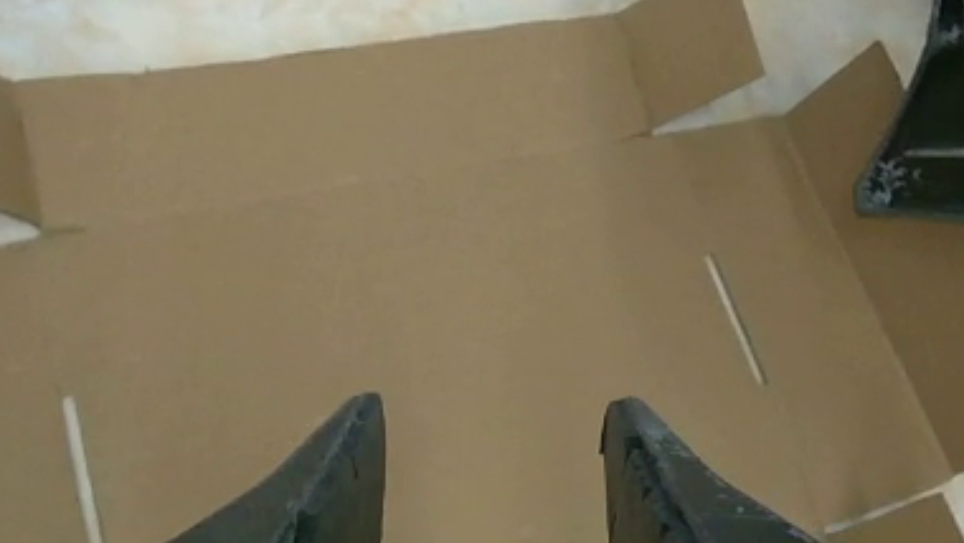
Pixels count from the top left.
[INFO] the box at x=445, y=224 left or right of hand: left
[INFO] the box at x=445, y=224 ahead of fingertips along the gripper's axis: 19 cm
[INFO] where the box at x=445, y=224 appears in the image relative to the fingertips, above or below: above
